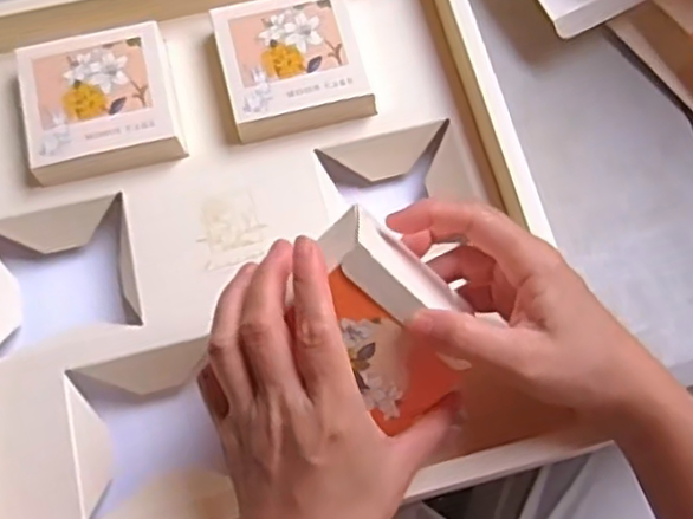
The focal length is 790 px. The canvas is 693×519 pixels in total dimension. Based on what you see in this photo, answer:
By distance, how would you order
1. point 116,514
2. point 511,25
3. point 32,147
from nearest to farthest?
point 116,514
point 32,147
point 511,25

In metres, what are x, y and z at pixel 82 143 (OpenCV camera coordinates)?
(-0.153, -0.067, 0.480)

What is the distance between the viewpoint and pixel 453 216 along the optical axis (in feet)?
1.18

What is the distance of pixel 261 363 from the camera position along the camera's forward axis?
1.131ft

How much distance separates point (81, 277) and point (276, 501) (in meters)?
0.23

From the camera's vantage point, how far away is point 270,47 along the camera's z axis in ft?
1.63

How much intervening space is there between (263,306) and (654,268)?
26.5 centimetres

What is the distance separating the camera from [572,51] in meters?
0.54

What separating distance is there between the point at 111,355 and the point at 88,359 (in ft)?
0.04

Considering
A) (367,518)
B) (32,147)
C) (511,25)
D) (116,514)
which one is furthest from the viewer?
(511,25)

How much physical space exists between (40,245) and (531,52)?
0.34 meters

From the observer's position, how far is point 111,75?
0.49m

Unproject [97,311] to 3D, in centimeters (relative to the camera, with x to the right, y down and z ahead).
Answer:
(-15.3, 3.3, 50.6)

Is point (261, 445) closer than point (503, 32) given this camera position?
Yes

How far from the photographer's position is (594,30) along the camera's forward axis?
54.0cm

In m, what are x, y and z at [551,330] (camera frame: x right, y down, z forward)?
(0.092, 0.032, 0.347)

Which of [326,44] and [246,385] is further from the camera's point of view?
[326,44]

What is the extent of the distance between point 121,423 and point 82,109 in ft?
0.61

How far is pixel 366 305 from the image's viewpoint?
0.36 m

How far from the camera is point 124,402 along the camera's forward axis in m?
0.45

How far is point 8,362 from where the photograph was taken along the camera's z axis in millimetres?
457

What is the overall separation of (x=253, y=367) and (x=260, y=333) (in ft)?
0.06

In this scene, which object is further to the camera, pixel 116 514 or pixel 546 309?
pixel 116 514
